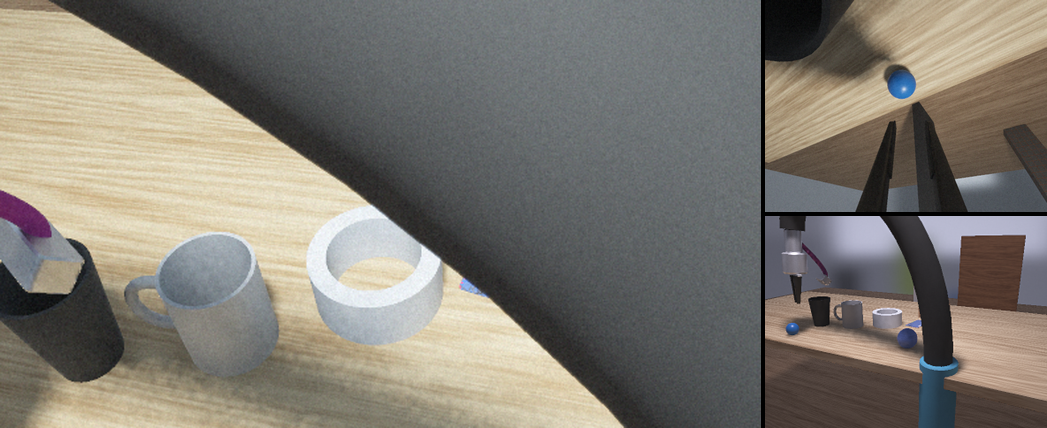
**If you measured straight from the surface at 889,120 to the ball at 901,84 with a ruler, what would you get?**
1455 mm

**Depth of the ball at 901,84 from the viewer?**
151 mm

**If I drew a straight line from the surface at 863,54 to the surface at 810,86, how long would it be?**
111 mm

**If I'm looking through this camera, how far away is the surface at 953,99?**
1330 mm

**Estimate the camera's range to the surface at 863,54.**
160 mm

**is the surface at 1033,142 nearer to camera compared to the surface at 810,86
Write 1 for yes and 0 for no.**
0

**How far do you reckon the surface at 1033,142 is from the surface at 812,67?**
2217 mm

